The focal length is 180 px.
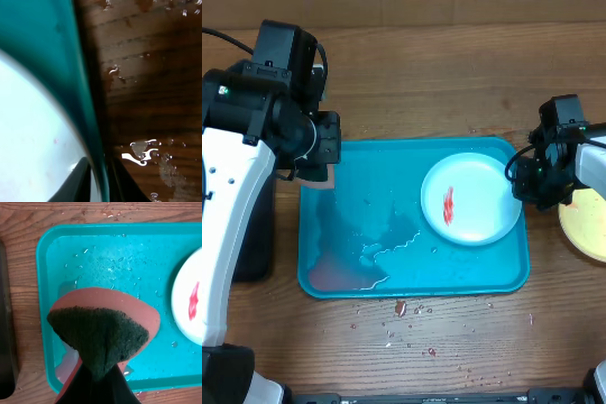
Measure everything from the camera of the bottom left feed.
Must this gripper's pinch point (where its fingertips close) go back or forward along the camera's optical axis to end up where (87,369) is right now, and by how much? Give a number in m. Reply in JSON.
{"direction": "back", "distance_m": 0.020}

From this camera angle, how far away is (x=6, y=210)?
0.958ft

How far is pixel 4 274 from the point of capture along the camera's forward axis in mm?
295

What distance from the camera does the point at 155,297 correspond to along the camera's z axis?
0.336 meters

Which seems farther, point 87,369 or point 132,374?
point 132,374

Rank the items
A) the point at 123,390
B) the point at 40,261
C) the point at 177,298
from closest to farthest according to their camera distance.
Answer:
1. the point at 123,390
2. the point at 40,261
3. the point at 177,298

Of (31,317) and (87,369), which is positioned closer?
(87,369)

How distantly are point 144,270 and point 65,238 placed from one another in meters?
0.148

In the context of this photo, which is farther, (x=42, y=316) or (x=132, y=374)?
(x=132, y=374)

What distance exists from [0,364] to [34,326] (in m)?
0.091

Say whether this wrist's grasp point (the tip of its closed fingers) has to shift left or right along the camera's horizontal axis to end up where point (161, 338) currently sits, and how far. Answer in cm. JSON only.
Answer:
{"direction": "right", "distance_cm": 11.7}

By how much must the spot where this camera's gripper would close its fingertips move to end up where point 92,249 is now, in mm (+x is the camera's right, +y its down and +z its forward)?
(-12, -125, 217)

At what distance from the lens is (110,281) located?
323 millimetres

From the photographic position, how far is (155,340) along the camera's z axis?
0.348 meters

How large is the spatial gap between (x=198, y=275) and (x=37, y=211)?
30.3 cm

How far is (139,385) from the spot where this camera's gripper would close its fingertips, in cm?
29.4

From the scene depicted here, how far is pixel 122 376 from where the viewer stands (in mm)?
74

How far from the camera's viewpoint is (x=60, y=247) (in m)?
0.306

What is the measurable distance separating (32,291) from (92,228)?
0.148 m

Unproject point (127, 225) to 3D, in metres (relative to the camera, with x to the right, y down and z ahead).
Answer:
(0.044, -0.129, 0.303)

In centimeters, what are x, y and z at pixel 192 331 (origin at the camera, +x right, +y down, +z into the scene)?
(17.3, 5.5, 34.6)

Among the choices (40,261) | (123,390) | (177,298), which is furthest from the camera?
(177,298)

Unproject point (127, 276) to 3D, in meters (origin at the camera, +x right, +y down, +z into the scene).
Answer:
(0.047, -0.047, 0.325)

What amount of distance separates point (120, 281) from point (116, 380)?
266 millimetres

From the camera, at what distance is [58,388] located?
0.326 metres

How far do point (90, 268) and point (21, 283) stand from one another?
12.2cm

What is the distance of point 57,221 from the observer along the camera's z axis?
303 millimetres
